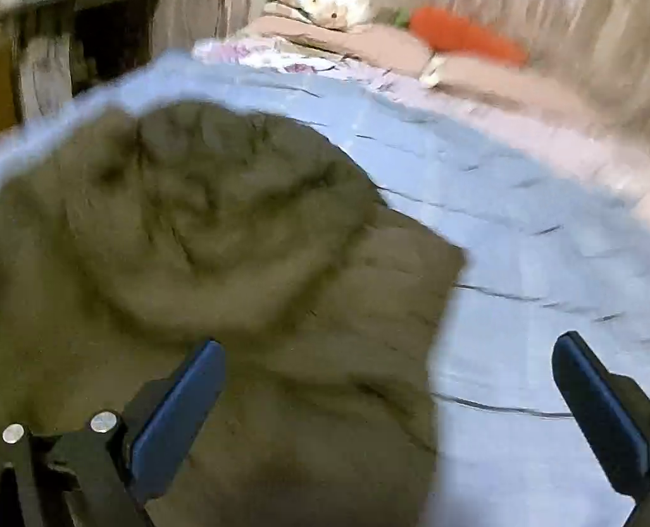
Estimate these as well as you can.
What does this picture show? A gripper's two jaws are held over a bed with a light blue cover, a crumpled olive-brown cloth on top, and pillows and soft items at the far end.
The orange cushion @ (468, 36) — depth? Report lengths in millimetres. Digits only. 1242
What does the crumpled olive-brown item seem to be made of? It seems to be made of soft fabric.
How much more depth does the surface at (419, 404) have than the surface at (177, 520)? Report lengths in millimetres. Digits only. 91
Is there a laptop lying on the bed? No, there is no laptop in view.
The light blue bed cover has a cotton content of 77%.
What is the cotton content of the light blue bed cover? 77%
